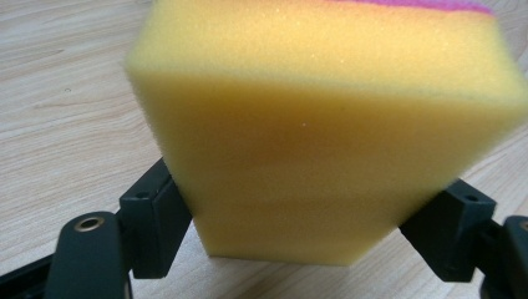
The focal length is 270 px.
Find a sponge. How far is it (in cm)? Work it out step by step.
Location: (324, 143)
Edges: (153, 132), (509, 132)
Apparent size = 509 - 153 = 356 px
Actual size ~ 5.8 cm
Distance from the camera = focal length * actual size / apparent size = 270 * 5.8 / 356 = 4.4 cm
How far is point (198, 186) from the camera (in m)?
0.064
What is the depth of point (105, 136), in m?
0.167
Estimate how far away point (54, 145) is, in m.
0.161
